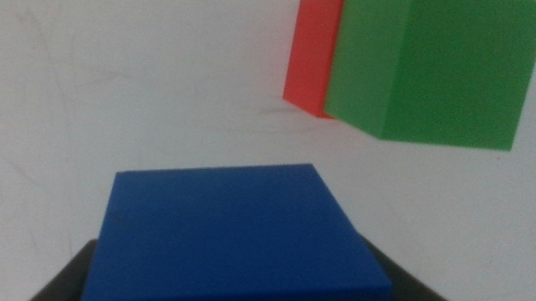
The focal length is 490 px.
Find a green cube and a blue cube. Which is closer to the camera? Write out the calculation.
Green cube: at (439, 40), depth ≈ 15.8 cm
Blue cube: at (233, 262), depth ≈ 9.5 cm
Compare the depths: 9.5 < 15.8
Closer to the camera: blue cube
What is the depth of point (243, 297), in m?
0.09
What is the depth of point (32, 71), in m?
0.24
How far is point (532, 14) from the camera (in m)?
0.16
